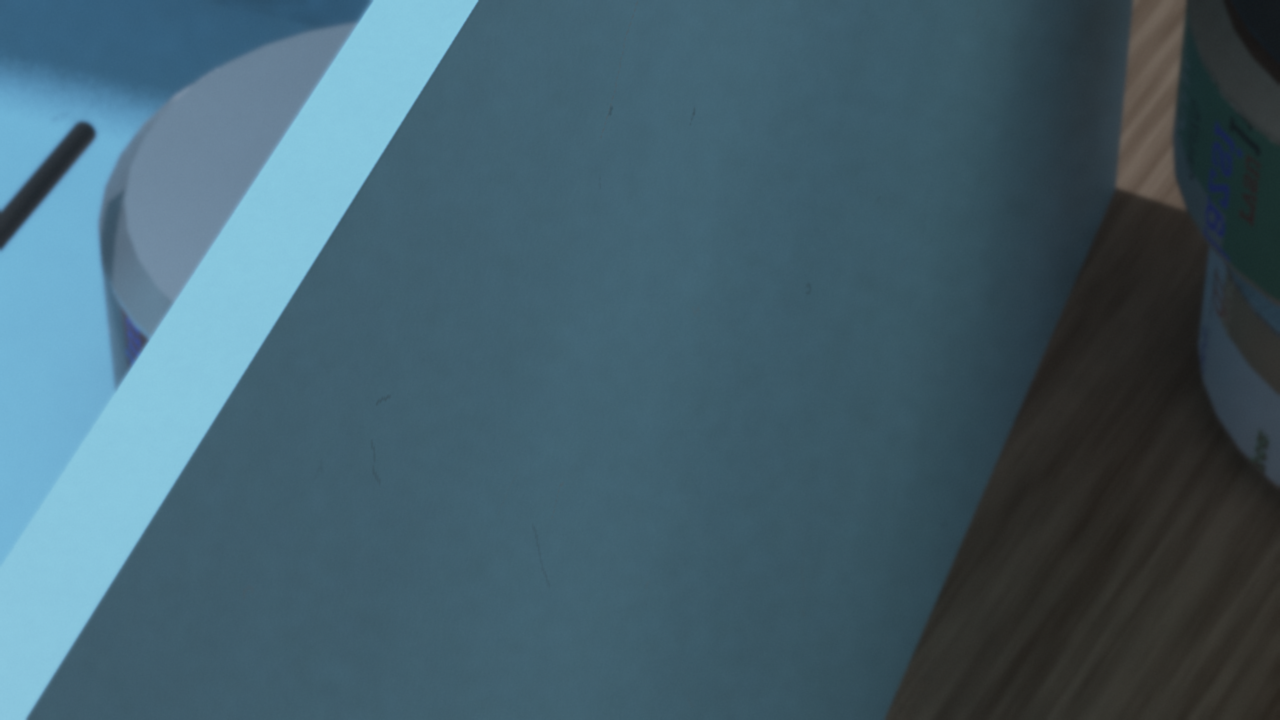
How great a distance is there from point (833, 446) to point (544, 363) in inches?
5.17

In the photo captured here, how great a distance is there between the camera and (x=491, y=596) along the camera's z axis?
0.401 metres

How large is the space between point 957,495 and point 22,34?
0.599ft

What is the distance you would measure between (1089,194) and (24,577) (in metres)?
0.369

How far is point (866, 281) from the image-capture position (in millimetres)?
524

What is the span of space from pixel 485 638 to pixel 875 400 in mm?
150

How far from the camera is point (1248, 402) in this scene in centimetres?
62.4

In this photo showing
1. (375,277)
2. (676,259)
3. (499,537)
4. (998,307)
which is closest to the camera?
(375,277)

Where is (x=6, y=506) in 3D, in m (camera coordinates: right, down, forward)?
(-0.089, 0.021, 0.625)

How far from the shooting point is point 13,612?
30.7cm

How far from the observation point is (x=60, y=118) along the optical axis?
0.689m

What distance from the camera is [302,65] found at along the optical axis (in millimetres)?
643

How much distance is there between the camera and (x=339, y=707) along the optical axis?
14.39 inches

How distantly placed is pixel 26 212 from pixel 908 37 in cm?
14.2

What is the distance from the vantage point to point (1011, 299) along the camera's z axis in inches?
24.32

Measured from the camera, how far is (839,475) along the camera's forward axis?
1.754 ft

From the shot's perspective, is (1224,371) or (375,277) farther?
(1224,371)

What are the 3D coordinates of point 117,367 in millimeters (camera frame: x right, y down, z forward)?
(-73, 1, 626)

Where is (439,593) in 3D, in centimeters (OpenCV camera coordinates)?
(-1.7, 2.0, 38.5)

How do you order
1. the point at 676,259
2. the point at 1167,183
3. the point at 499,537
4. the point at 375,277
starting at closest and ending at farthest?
1. the point at 375,277
2. the point at 499,537
3. the point at 676,259
4. the point at 1167,183

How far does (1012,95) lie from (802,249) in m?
0.103

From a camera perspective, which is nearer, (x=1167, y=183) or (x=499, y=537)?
(x=499, y=537)

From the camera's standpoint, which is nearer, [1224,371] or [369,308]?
[369,308]
